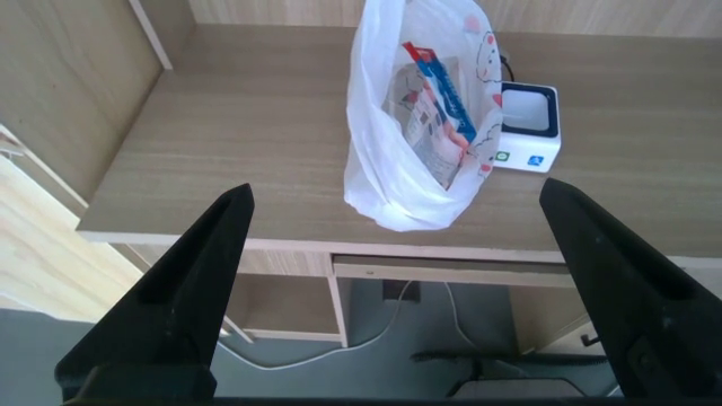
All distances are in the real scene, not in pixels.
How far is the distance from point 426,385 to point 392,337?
15.1cm

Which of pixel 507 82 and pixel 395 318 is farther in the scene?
pixel 395 318

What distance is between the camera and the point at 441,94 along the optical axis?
15.61 inches

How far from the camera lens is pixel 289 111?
587mm

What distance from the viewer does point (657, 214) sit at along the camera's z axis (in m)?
0.482

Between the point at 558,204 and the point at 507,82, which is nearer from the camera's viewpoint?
the point at 558,204

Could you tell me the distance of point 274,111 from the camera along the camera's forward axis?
0.587 meters

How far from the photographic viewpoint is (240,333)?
982 millimetres

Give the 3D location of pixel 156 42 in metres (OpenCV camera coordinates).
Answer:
(-0.318, -0.272, 0.601)

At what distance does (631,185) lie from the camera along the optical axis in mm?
508

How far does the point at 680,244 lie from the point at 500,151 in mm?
243

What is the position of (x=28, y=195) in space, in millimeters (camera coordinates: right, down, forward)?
(-417, -22, 485)

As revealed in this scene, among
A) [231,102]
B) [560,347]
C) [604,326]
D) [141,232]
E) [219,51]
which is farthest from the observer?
[560,347]

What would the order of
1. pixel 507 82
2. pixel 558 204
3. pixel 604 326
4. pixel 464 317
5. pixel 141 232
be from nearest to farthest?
pixel 604 326 → pixel 558 204 → pixel 141 232 → pixel 507 82 → pixel 464 317

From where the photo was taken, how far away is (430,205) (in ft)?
1.257

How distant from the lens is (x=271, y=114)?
58.4 cm

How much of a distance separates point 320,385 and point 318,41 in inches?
32.83

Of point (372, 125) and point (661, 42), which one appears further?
point (661, 42)

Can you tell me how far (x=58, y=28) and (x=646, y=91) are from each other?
2.802 ft

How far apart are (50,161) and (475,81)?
0.549m

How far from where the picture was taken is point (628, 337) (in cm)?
8.7

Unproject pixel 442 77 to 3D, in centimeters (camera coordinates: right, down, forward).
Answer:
(9.6, -14.9, 41.4)

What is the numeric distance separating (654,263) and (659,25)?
846 millimetres
